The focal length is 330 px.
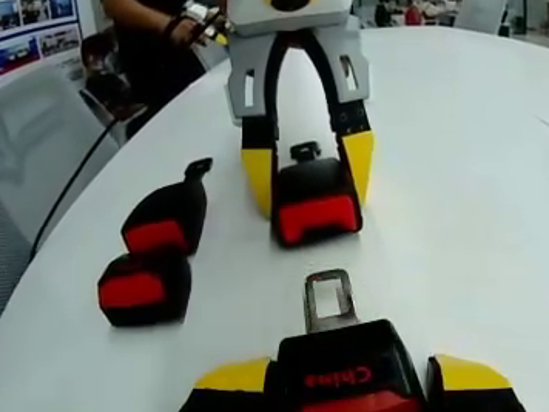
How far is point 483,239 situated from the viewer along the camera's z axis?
0.158m

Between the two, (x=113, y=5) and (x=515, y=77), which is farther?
(x=113, y=5)

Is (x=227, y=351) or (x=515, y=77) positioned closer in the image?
(x=227, y=351)

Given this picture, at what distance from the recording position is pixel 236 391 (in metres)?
0.084

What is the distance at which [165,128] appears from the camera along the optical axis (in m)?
0.522

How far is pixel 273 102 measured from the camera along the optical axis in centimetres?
22.2

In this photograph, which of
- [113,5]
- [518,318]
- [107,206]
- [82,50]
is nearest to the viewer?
[518,318]

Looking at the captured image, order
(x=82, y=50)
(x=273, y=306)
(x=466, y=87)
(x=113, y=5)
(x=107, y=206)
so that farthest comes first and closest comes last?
(x=82, y=50), (x=113, y=5), (x=466, y=87), (x=107, y=206), (x=273, y=306)

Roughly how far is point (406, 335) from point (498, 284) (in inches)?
2.24

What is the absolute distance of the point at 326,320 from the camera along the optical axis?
0.453ft

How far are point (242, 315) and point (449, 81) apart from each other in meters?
0.484

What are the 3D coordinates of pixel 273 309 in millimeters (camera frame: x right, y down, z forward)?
(-1, 52, 159)

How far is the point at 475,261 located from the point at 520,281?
0.028m

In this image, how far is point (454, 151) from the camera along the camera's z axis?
25.1 centimetres

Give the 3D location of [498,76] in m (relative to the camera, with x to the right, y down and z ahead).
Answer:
(0.382, -0.239, 0.442)

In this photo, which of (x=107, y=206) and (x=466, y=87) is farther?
(x=466, y=87)

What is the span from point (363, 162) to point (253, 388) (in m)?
0.163

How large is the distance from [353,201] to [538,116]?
30.6 cm

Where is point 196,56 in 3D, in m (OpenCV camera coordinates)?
(-0.304, -0.540, 1.084)

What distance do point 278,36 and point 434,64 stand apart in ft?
1.671

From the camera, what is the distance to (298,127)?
1.227 feet

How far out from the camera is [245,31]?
194 millimetres

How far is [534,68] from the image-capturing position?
0.472 m
